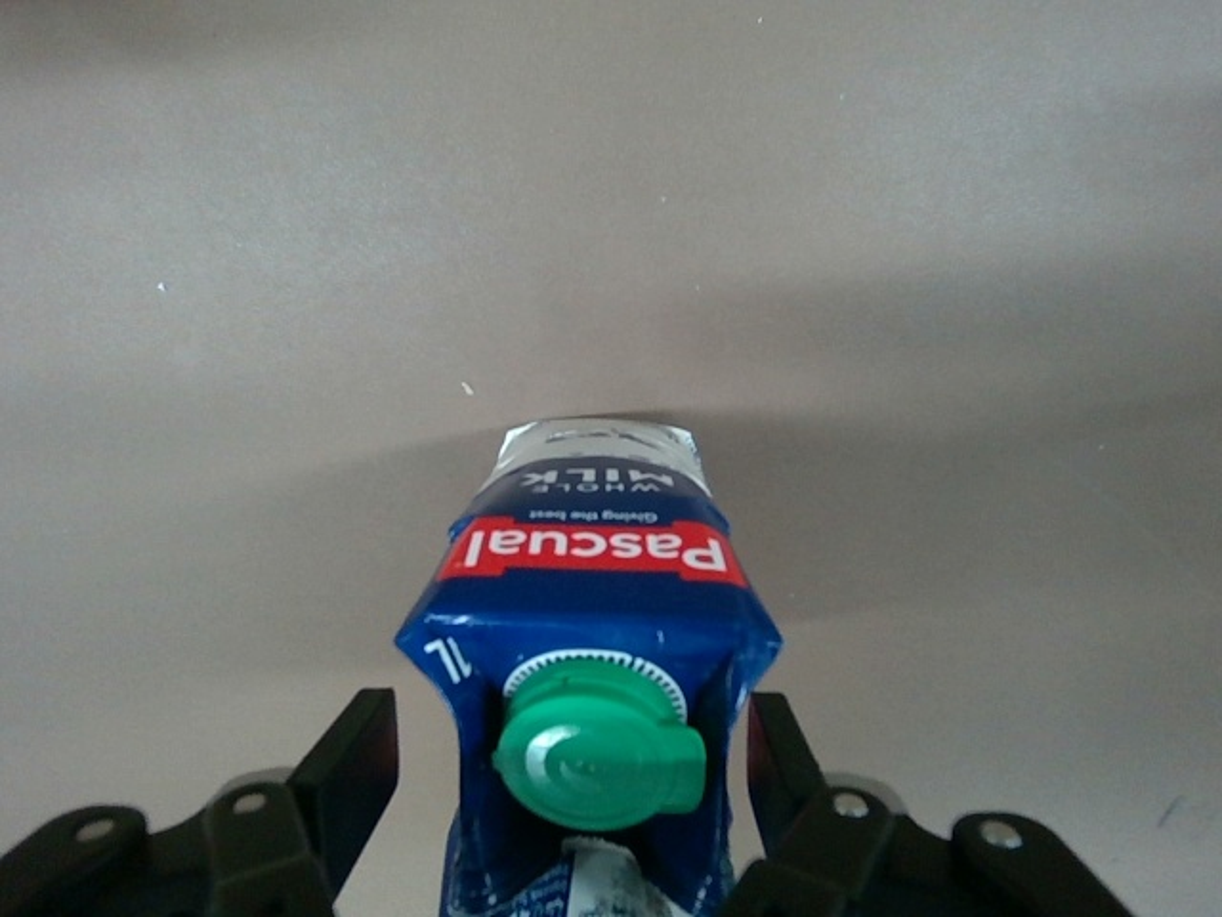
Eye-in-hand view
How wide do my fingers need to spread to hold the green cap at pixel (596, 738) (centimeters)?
Approx. 3.4 cm.
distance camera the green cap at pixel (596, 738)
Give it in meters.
Approx. 0.120 m.
